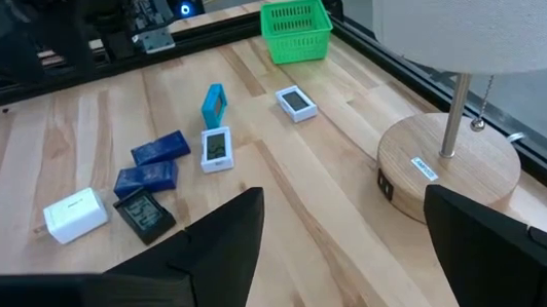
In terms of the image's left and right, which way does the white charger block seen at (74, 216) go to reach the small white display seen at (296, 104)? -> right
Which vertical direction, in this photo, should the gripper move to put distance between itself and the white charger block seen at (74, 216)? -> up
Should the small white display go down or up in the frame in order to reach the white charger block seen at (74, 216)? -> down
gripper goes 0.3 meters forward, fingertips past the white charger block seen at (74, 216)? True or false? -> true
